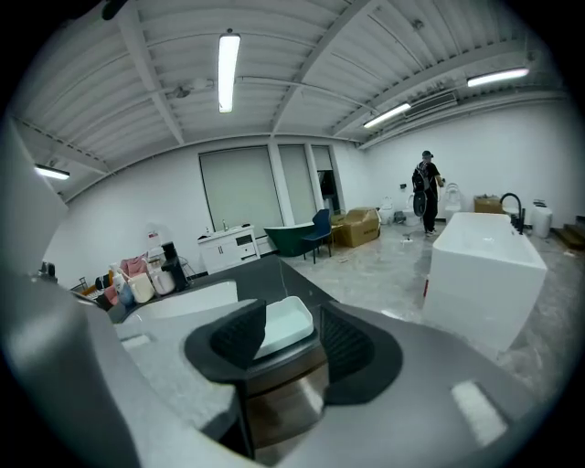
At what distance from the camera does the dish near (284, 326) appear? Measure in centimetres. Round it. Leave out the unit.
20
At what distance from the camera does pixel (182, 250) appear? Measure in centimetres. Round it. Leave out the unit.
228
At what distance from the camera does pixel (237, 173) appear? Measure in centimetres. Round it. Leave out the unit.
276
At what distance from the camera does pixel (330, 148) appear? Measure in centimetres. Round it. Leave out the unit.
360
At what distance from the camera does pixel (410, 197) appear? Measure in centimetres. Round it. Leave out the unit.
299
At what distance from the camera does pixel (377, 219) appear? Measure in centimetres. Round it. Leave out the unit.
254
